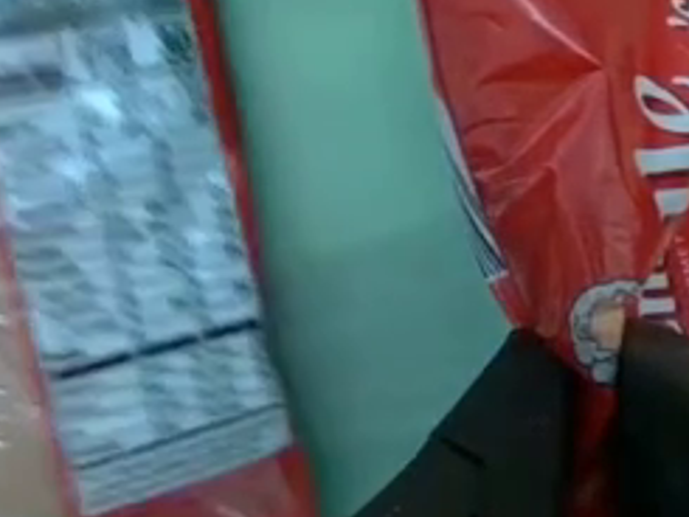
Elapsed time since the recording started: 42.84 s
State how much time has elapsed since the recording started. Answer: 42.84 s have elapsed since the recording started.
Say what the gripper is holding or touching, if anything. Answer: The gripper is touching a shiny red package with white lettering and appears to be gripping it.
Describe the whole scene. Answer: A black gripper at the lower right is at a glossy red package with large white lettering. On the left is another package with red edges and a pale, blurry printed panel crossed by dark lines. A plain green surface shows between them.
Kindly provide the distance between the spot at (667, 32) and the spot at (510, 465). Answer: 5.6 cm
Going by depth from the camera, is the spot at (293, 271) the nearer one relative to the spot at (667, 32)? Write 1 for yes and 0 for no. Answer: 0
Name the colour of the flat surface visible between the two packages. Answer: The surface is a muted green.
